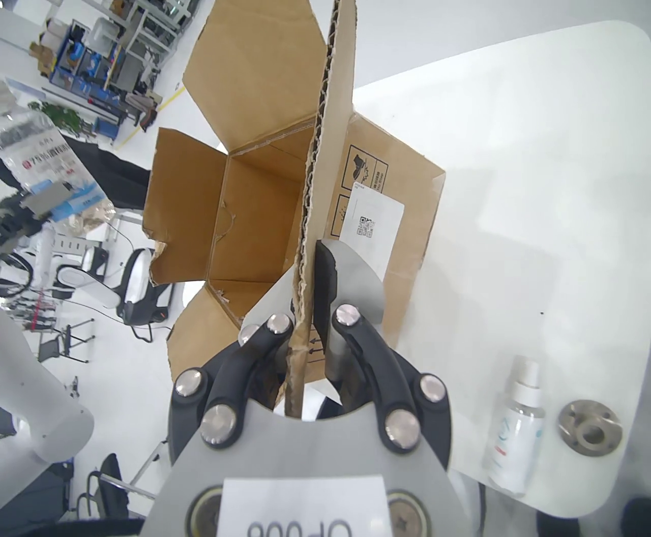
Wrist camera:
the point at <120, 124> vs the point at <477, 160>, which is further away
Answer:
point at <120, 124>
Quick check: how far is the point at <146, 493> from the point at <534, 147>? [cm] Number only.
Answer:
238.0
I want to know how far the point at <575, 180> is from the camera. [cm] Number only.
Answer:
25.5
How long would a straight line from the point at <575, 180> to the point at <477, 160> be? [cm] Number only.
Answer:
11.5
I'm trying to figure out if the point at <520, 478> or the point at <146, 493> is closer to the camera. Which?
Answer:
point at <520, 478>
